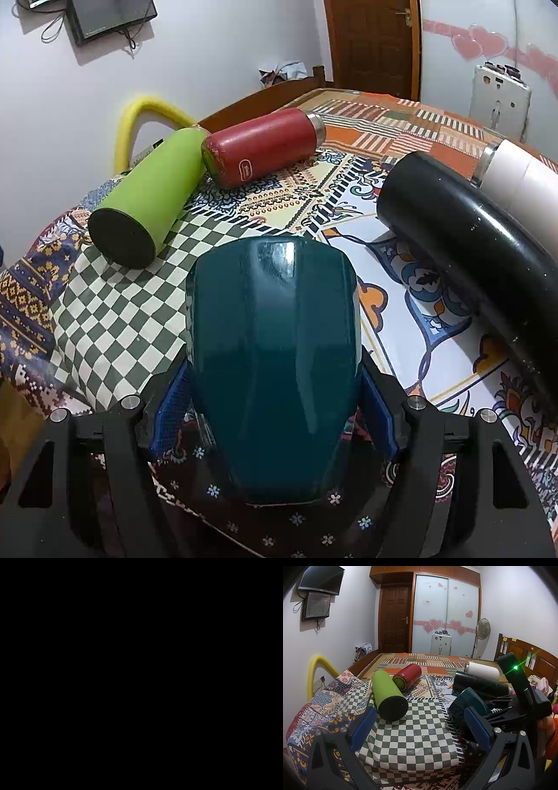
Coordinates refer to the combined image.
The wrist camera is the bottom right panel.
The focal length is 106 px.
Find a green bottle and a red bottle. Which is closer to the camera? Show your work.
Green bottle: at (388, 693), depth ≈ 19.6 cm
Red bottle: at (408, 676), depth ≈ 30.8 cm
Comparison: 19.6 < 30.8
Answer: green bottle
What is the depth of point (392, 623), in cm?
242.9
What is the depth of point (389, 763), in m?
0.122
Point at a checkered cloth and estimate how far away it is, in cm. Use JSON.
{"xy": [417, 731], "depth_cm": 18.8}
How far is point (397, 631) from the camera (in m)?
2.542
